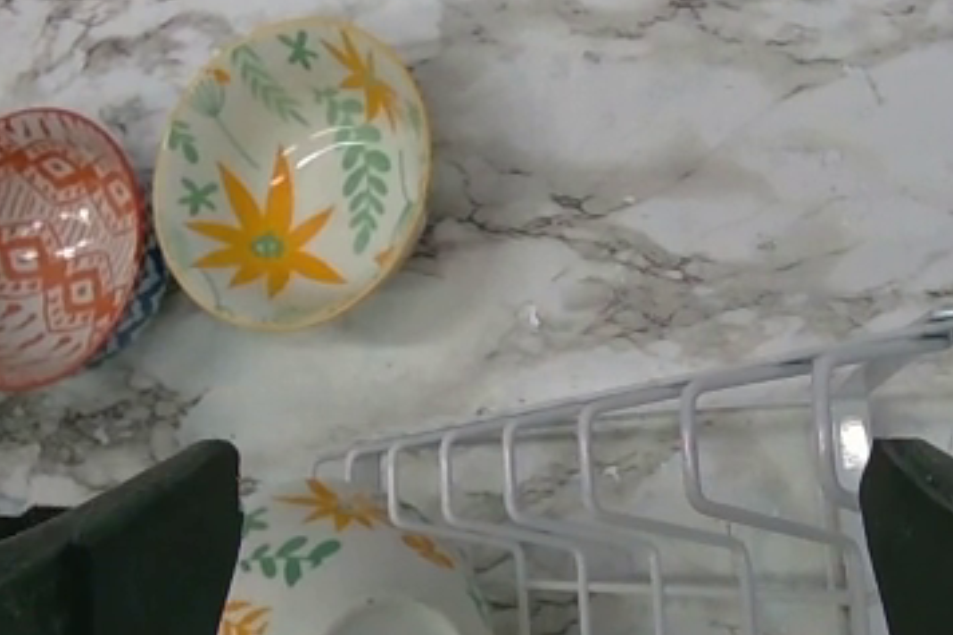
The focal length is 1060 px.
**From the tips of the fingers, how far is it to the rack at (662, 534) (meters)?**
0.257 m

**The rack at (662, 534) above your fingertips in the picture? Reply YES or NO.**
NO

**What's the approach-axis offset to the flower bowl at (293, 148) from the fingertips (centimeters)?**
26.4 cm

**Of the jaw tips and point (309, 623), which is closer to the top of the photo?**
the jaw tips

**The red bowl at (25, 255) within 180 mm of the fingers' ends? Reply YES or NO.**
NO

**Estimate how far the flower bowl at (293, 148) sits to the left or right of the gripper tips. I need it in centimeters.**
left by 11.9 cm

